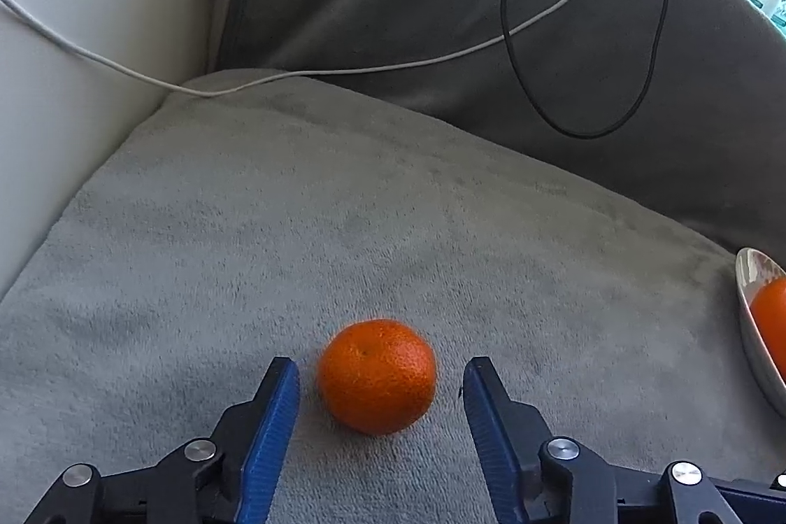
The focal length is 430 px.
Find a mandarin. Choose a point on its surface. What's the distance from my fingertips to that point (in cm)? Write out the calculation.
Where the fingertips would meet: pixel (381, 369), depth ~ 13.1 cm
Mandarin: pixel (376, 376), depth ~ 12.0 cm
Ahead = object depth - fingertip depth = 12.0 - 13.1 = -1.1 cm
Right of the fingertips ~ -0.1 cm
Down from the fingertips ~ -0.1 cm
Distance = sqrt(ahead**2 + right**2 + down**2) = sqrt((-1.1)**2 + (-0.1)**2 + (-0.1)**2) = 1.1 cm
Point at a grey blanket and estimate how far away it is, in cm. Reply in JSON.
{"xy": [251, 226], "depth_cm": 17.3}
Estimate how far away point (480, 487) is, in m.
0.129
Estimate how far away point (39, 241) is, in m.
0.138
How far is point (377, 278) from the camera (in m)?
0.176
